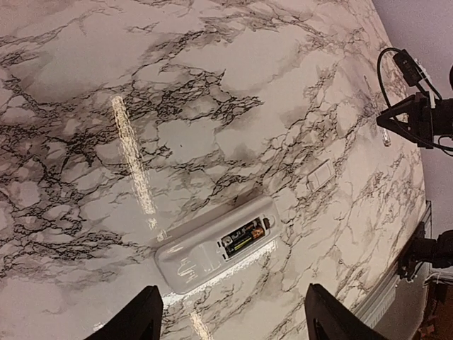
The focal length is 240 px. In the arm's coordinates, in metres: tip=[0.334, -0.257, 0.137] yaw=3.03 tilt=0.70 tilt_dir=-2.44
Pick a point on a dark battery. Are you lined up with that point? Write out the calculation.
Dark battery: pixel (243, 237)
Going straight down, the gripper lands at: (165, 246)
Error right in the picture ≈ 0.073 m
Error up in the picture ≈ 0.002 m
Picture right, in the arm's axes = (cos(yaw), sin(yaw)) = (cos(3.03), sin(3.03)) = (-0.994, 0.111)
Picture up, in the arm's axes = (-sin(yaw), cos(yaw)) = (-0.111, -0.994)
Move = error right × picture right + error up × picture up = 0.073 × (-0.994, 0.111) + 0.002 × (-0.111, -0.994) = (-0.073, 0.006) m
Target = tip + move = (0.334, -0.257) + (-0.073, 0.006) = (0.261, -0.251) m
Length of the move = √((-0.073)² + 0.006²) = 0.073 m
Lined up (within 0.02 m)? 0.073 ≥ 0.02, so no
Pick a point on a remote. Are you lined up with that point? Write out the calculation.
Remote: pixel (194, 253)
Going straight down, the gripper lands at: (165, 246)
Error right in the picture ≈ 0.023 m
Error up in the picture ≈ -0.007 m
Picture right, in the arm's axes = (cos(yaw), sin(yaw)) = (cos(3.03), sin(3.03)) = (-0.994, 0.111)
Picture up, in the arm's axes = (-sin(yaw), cos(yaw)) = (-0.111, -0.994)
Move = error right × picture right + error up × picture up = 0.023 × (-0.994, 0.111) + (-0.007) × (-0.111, -0.994) = (-0.022, 0.010) m
Target = tip + move = (0.334, -0.257) + (-0.022, 0.010) = (0.312, -0.247) m
Length of the move = √((-0.022)² + 0.010²) = 0.024 m
Lined up (within 0.02 m)? 0.024 ≥ 0.02, so no
